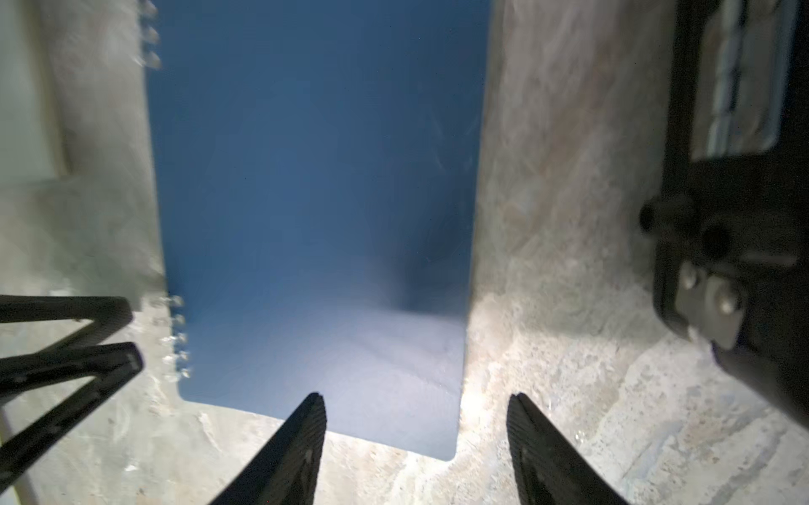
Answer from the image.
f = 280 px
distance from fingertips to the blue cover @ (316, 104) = 0.122 meters
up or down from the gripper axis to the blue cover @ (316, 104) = up
